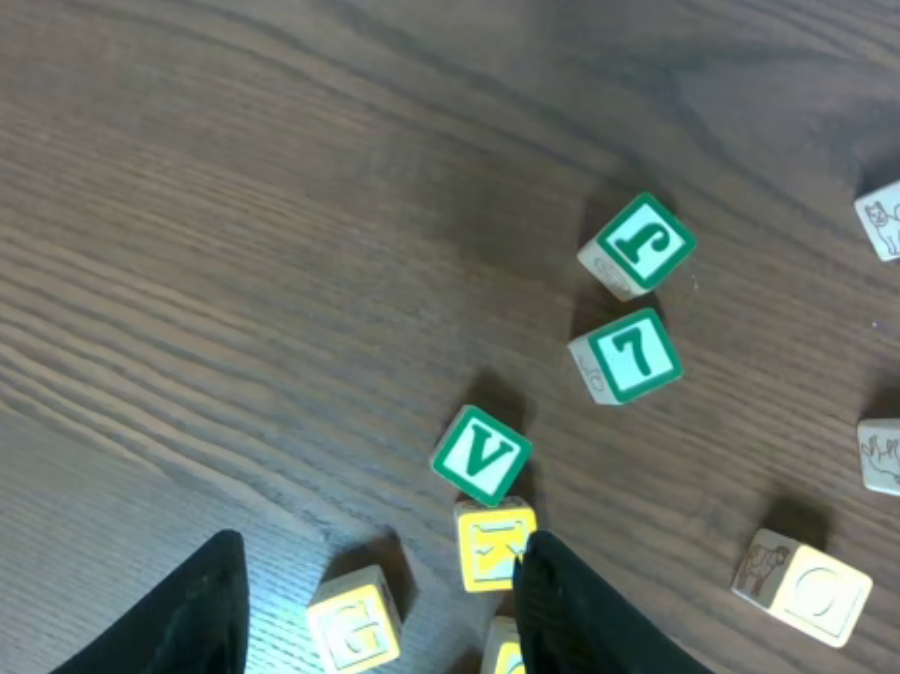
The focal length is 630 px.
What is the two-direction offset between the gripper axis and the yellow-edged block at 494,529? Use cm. You'd move 4.7 cm to the right and 10.0 cm down.
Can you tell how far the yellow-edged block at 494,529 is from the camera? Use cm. Maybe 24.5 cm.
